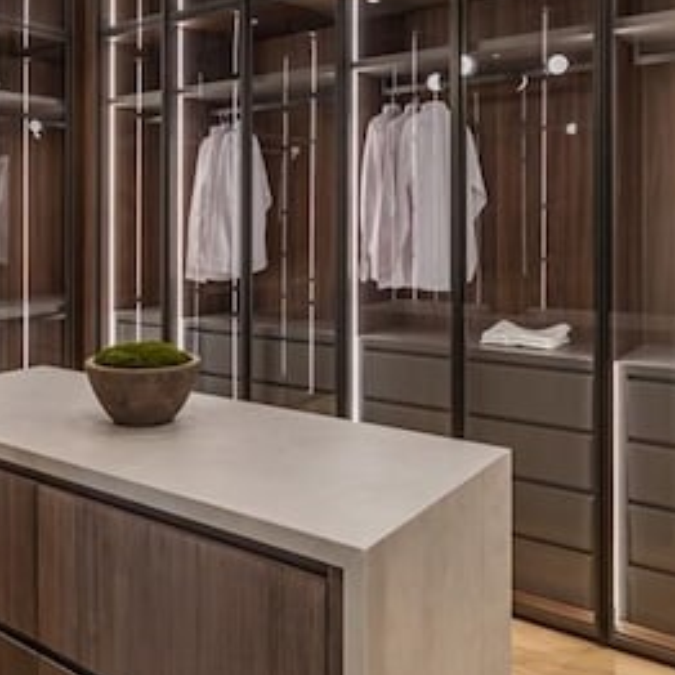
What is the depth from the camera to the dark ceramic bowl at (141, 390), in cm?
201.4
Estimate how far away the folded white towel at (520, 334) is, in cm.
315.8
